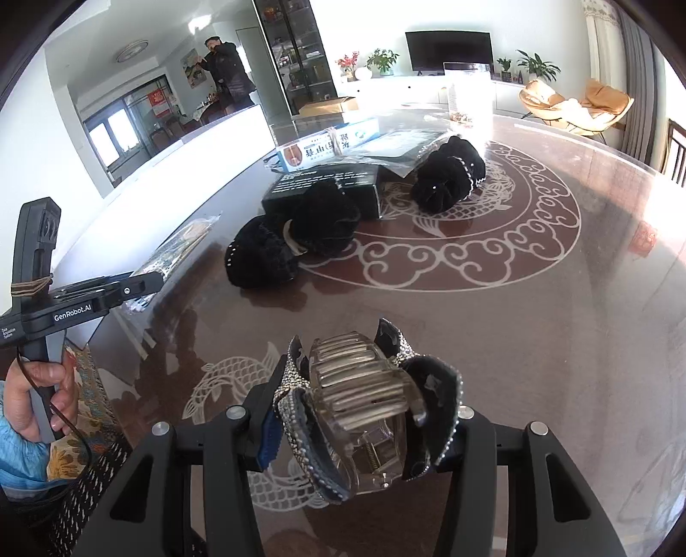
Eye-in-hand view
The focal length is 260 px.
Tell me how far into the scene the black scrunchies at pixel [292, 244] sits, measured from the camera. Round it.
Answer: Seen from the camera, the black scrunchies at pixel [292, 244] lies at a depth of 19 centimetres.
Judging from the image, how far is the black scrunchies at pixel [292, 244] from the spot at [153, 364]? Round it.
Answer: The black scrunchies at pixel [292, 244] and the spot at [153, 364] are 16 centimetres apart.
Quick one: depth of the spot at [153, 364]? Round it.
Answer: The range from the camera to the spot at [153, 364] is 17 centimetres.
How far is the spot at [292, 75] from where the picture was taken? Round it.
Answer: The camera sees the spot at [292, 75] at a depth of 256 centimetres.
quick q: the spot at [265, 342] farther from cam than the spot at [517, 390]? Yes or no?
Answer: Yes.
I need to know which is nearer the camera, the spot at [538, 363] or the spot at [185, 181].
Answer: Of the two, the spot at [538, 363] and the spot at [185, 181], the one nearest the camera is the spot at [538, 363].
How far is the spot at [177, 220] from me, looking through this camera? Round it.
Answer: In this image, the depth of the spot at [177, 220] is roughly 33 centimetres.
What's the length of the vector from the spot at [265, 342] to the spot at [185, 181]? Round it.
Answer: As the crow flies, the spot at [265, 342] to the spot at [185, 181] is 32 centimetres.
